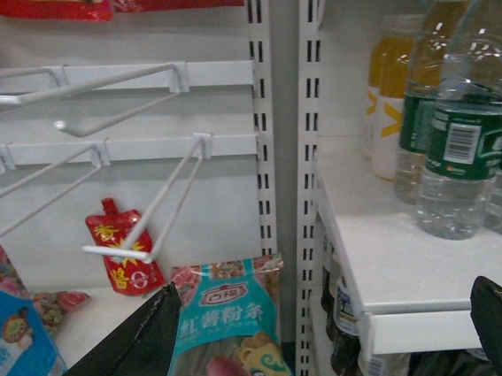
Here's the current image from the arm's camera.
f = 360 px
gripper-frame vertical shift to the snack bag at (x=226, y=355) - 31 cm down
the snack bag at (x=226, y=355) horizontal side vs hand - left
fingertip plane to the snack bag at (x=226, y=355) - 23 cm
